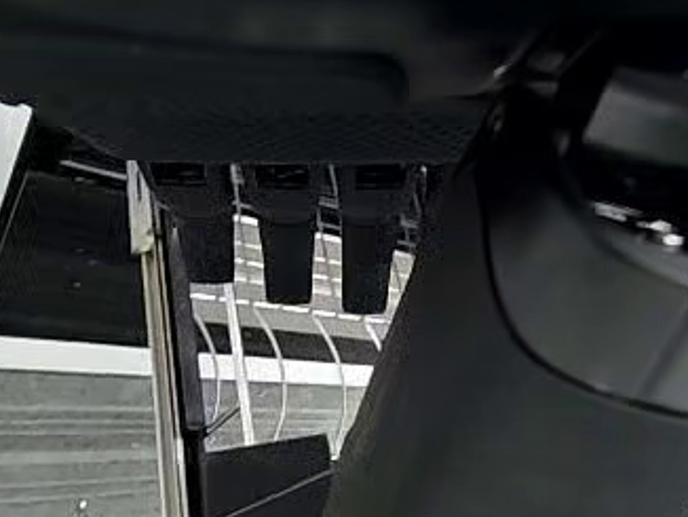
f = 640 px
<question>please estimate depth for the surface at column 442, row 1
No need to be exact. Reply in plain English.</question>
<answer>52mm, roughly.</answer>
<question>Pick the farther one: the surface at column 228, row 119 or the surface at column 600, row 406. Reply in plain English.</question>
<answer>Farther: the surface at column 228, row 119</answer>
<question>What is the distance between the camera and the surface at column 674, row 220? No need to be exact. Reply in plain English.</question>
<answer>57mm or so.</answer>
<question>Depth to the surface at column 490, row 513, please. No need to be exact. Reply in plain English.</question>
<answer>Its depth is about 63mm.</answer>
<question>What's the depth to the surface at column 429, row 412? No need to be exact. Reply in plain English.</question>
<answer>64mm from the camera.</answer>
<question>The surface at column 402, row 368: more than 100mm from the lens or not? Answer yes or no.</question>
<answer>no</answer>
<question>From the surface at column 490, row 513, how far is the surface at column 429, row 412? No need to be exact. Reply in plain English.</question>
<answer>Around 12mm.</answer>
